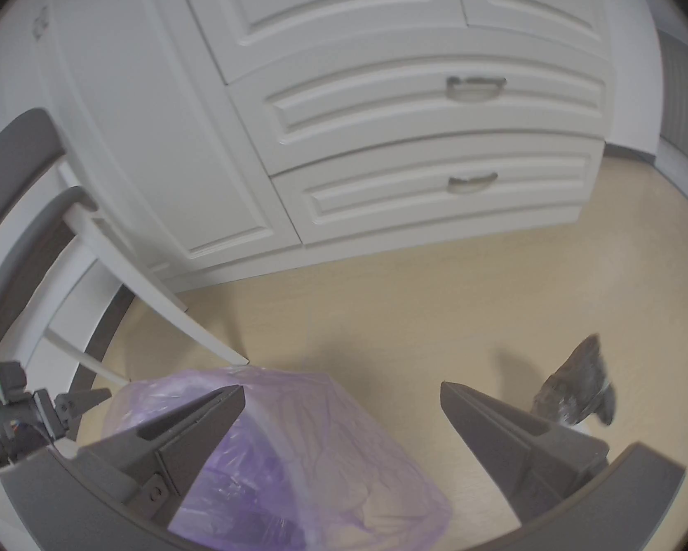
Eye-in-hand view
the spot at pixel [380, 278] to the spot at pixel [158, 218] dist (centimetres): 59.1
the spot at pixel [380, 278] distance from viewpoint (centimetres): 49.2
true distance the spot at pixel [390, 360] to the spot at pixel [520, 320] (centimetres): 26.0
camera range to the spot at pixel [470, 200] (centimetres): 41.9
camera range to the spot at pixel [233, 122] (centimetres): 30.1
